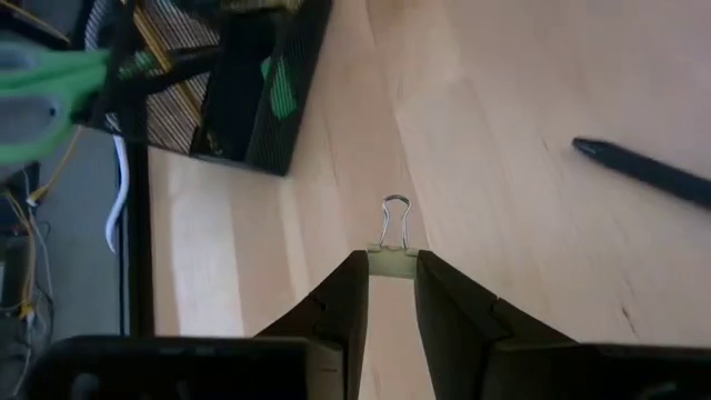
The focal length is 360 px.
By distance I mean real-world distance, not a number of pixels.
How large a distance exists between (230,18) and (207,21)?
0.016 meters

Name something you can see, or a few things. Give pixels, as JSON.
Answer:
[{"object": "small pale binder clip", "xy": [393, 247]}]

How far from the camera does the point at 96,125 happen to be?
0.192 meters

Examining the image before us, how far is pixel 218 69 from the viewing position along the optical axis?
250 mm

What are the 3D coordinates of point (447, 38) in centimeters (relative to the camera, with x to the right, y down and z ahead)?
(5.1, -9.5, 20.5)

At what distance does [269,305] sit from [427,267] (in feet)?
0.571

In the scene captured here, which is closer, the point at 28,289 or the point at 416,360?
the point at 416,360

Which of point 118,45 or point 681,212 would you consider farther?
point 118,45

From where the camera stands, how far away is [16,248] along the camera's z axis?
7.556 ft

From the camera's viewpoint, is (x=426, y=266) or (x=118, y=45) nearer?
(x=426, y=266)

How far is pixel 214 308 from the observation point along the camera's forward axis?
0.262 meters

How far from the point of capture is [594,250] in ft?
0.509

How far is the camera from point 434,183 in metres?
0.196

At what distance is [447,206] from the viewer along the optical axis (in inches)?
7.49

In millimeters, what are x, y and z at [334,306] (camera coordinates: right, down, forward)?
(-5, 19, 68)

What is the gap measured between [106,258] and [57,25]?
3.100 metres

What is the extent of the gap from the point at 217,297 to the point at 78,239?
229.0 cm

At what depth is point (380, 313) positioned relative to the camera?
199 mm
